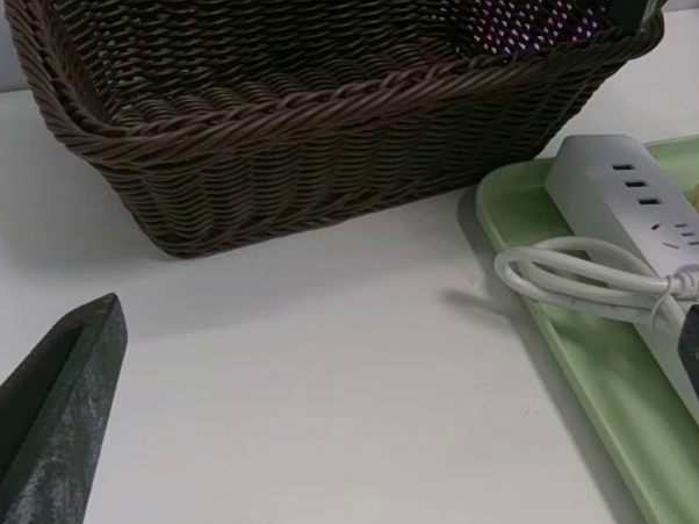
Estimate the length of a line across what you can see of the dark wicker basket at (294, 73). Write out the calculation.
Real size ≈ 26.3 cm
Opposite edges: (33, 90), (593, 90)
Size in the image = 593 - 33 = 560 px
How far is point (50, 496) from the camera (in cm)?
8.9
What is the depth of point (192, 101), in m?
0.453
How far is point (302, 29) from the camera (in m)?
0.467
